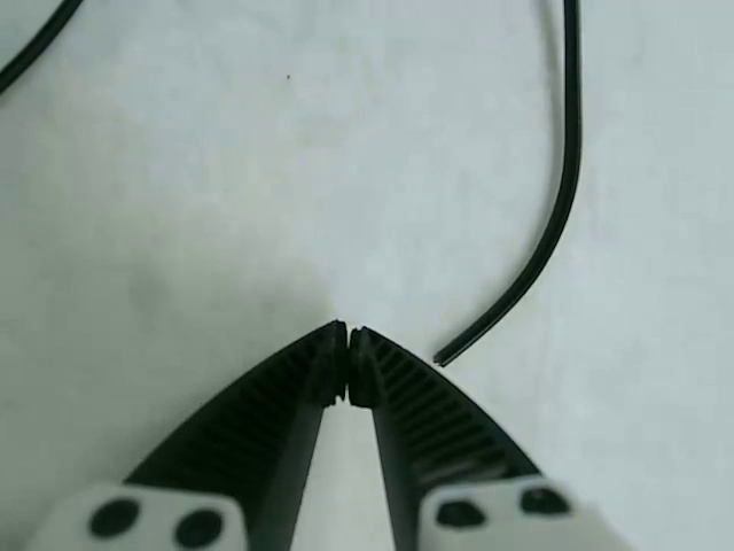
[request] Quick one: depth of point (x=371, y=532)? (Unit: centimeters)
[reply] 15.0 centimeters.
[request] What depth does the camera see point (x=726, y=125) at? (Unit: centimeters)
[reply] 17.6 centimeters.
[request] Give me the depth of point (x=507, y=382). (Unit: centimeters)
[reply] 16.1 centimeters.
